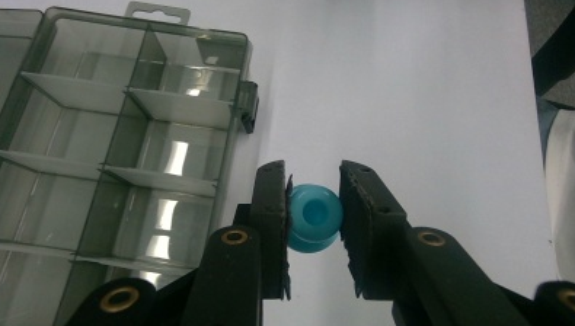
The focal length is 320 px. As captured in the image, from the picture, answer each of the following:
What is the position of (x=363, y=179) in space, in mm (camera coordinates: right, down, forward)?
(21, 5, 89)

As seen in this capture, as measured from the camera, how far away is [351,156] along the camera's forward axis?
228 millimetres

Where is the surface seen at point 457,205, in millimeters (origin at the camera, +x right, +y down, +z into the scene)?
(120, 30, 223)

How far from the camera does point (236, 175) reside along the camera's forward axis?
8.58 inches

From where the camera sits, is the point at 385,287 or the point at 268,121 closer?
the point at 385,287

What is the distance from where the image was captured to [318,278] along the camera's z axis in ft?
0.66

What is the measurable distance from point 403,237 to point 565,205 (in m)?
0.34

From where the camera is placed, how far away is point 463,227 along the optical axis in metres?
0.22

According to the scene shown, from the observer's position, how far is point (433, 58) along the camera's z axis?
256 mm

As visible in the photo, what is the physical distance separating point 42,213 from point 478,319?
0.792ft

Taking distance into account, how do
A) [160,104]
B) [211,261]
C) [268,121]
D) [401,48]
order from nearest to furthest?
[211,261]
[160,104]
[268,121]
[401,48]

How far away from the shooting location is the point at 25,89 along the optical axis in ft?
0.62

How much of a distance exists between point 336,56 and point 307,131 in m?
0.07

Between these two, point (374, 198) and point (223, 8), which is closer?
point (374, 198)

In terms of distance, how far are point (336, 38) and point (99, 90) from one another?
0.580 ft

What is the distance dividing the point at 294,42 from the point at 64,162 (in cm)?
17.9

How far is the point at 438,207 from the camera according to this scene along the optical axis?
221 mm

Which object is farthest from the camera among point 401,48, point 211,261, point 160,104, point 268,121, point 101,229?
point 401,48

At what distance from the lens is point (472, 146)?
9.33 inches

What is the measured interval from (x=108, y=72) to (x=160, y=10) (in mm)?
63

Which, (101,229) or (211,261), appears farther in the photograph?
(101,229)

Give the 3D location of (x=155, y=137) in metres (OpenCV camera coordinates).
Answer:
(-0.093, -0.018, 0.220)

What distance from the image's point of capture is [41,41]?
7.84 inches
